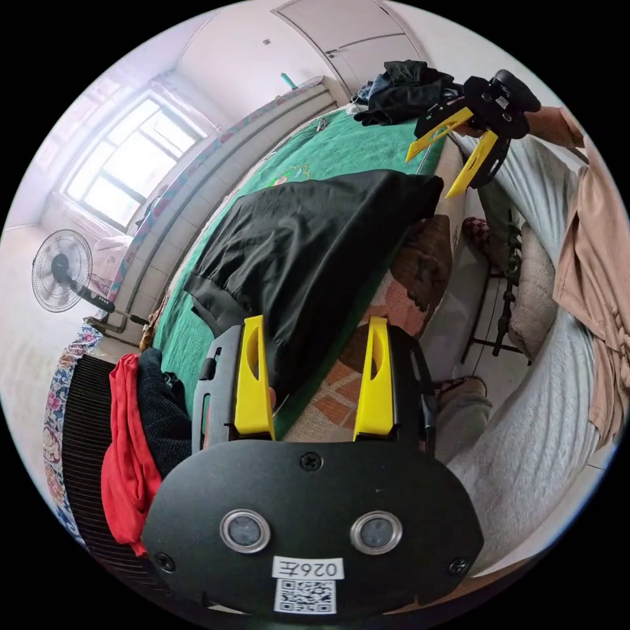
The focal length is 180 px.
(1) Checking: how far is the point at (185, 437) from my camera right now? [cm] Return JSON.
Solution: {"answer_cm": 20.6}
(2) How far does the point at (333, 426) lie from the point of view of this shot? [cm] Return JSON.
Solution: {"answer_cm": 21.9}
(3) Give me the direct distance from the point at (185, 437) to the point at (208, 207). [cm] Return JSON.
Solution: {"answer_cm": 169.3}
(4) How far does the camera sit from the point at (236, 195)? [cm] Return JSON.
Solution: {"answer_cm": 64.8}
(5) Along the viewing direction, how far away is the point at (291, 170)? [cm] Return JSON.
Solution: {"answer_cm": 48.7}
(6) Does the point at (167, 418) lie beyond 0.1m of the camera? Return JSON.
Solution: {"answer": true}
